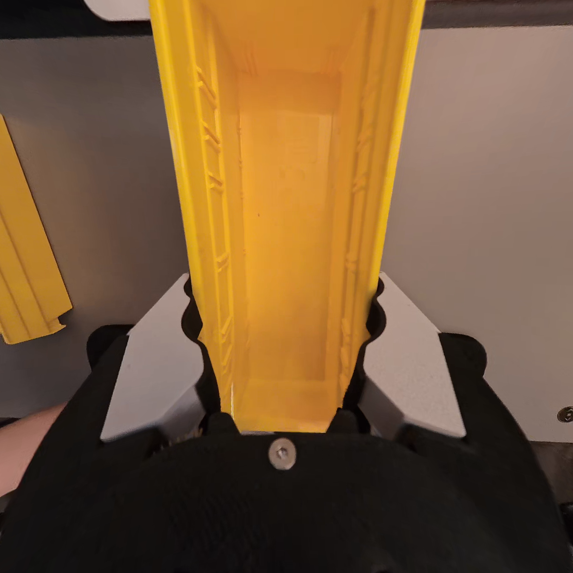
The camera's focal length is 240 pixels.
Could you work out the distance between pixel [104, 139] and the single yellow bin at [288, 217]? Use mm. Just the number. 291
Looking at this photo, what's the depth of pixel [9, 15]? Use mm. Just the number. 269
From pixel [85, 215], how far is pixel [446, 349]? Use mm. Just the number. 439
